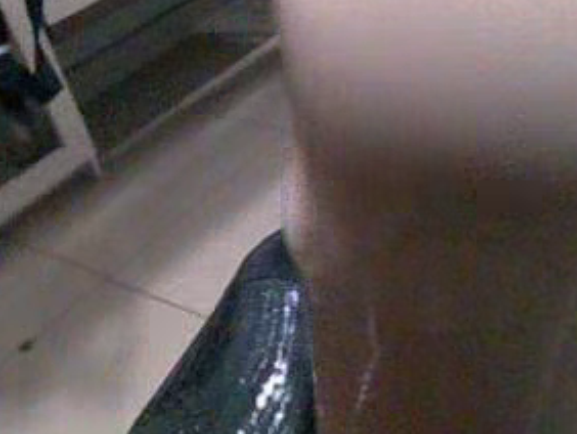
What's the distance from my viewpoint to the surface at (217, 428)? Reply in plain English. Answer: The surface at (217, 428) lies at roughly 62 mm from the camera.
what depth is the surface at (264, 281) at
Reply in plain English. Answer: The camera sees the surface at (264, 281) at a depth of 71 mm.
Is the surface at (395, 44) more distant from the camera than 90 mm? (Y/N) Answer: N.
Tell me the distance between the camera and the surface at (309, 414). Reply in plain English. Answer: The camera is separated from the surface at (309, 414) by 60 mm.
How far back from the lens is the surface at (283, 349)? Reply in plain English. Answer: The camera is separated from the surface at (283, 349) by 64 mm.
